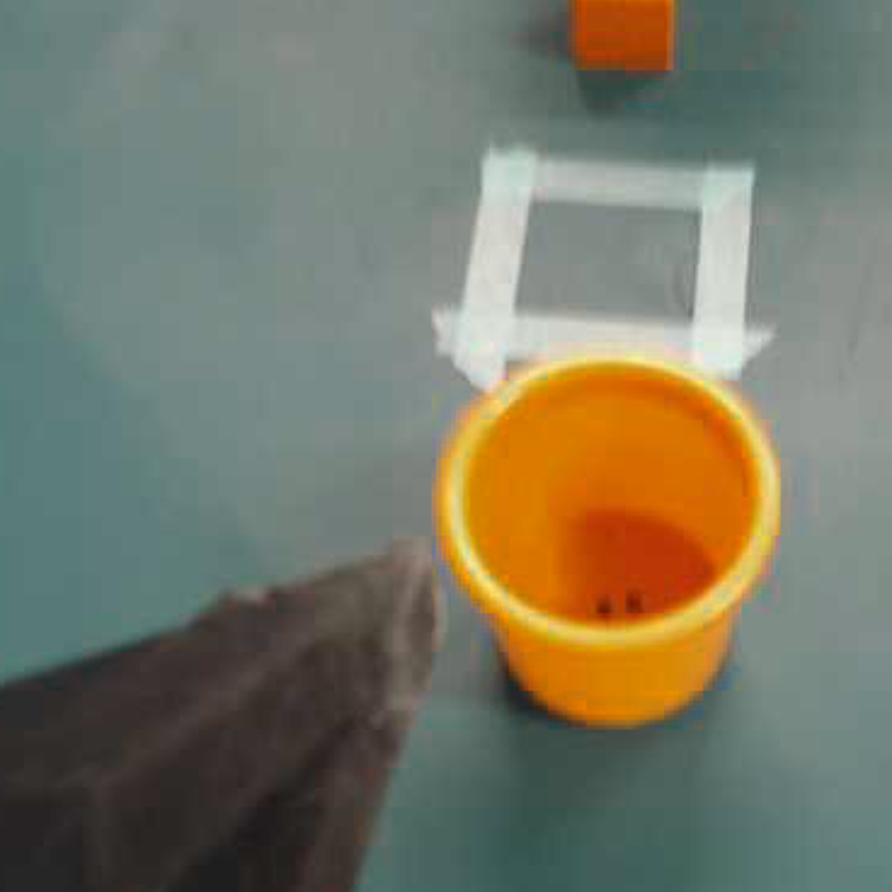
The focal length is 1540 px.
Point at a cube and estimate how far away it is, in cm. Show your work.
Location: (621, 6)
Edges: (570, 13), (675, 13)
Size in the image = 675 − 570 = 105 px
Real size ≈ 2.6 cm
Depth = focal length × real size / size in the image = 1540 × 2.6 / 105 = 38.1 cm
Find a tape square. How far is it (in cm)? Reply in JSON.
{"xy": [607, 265], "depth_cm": 36.6}
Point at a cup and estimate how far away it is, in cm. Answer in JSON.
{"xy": [612, 532], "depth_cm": 31.5}
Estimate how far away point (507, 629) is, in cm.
25.6
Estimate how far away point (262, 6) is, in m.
0.408
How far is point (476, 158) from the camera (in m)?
0.384
